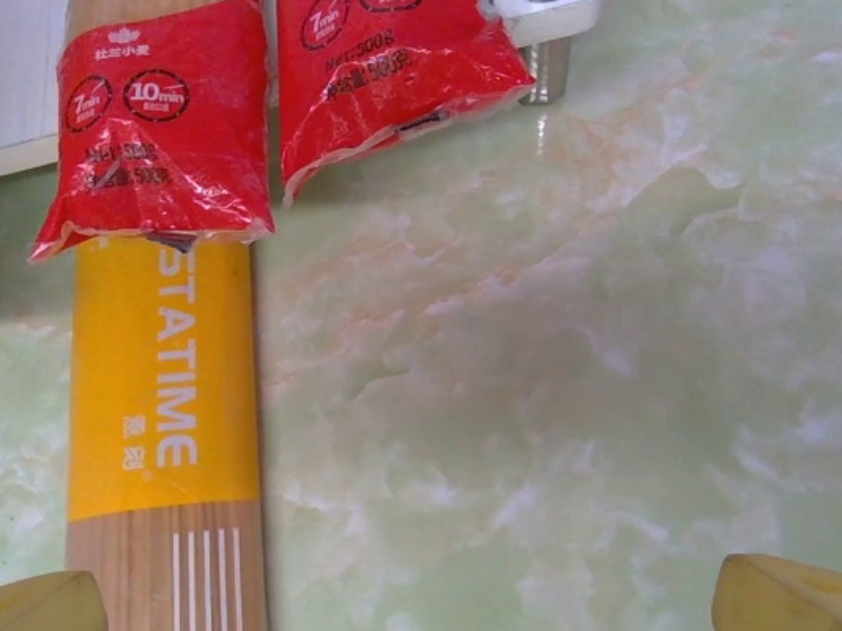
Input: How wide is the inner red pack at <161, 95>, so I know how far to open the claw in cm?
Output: 7.0 cm
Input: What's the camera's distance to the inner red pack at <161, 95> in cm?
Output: 20.3 cm
